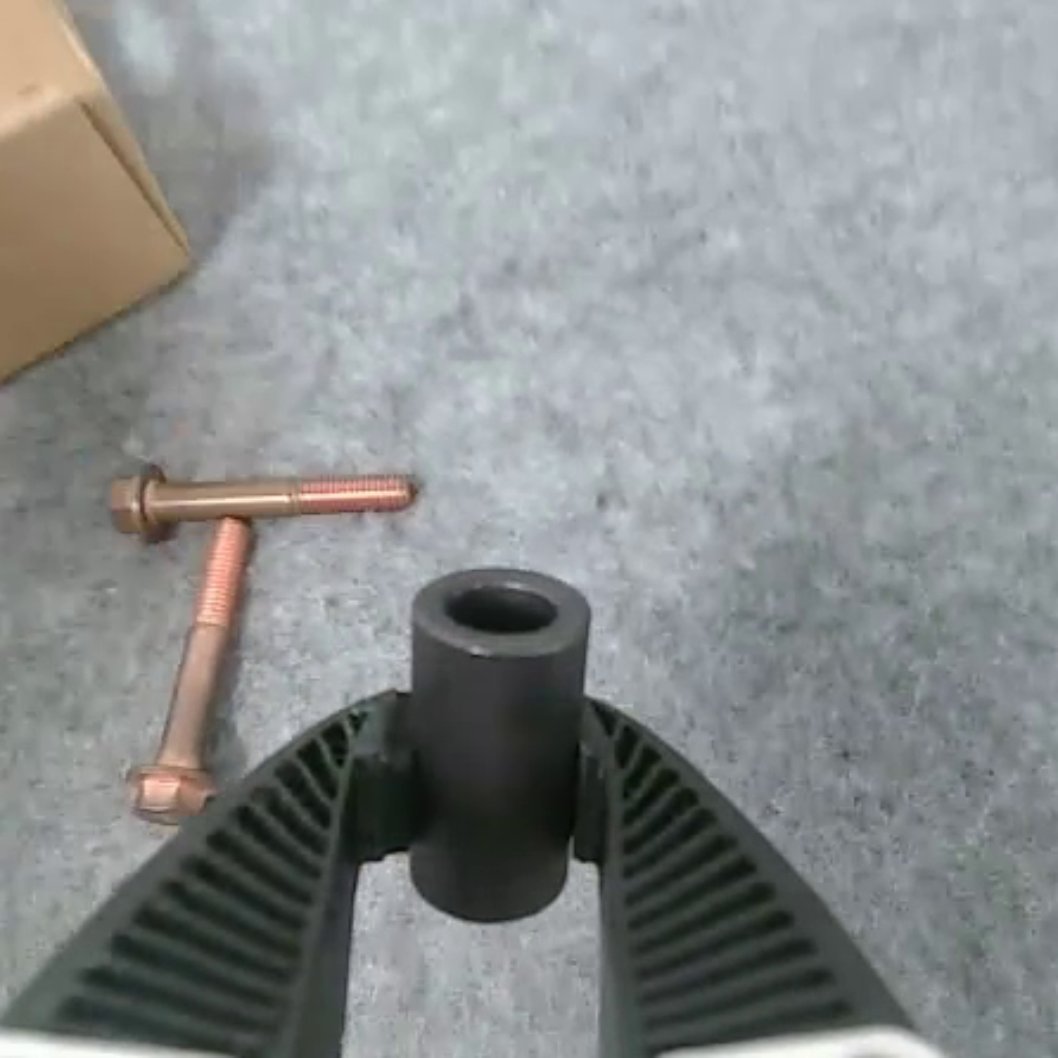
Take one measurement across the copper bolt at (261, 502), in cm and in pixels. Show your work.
Real span ≈ 7.5 cm
Edge pixels: (112, 502), (409, 502)
Apparent span = 409 - 112 = 297 px
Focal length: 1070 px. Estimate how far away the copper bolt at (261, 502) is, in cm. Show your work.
Depth = focal length * real span / apparent span = 1070 * 7.5 / 297 = 27.0 cm
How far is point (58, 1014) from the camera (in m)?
0.079
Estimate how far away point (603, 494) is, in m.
0.266
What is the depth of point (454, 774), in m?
0.117
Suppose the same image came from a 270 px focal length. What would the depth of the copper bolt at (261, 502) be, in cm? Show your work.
Depth = focal length * real span / apparent span = 270 * 7.5 / 297 = 6.8 cm
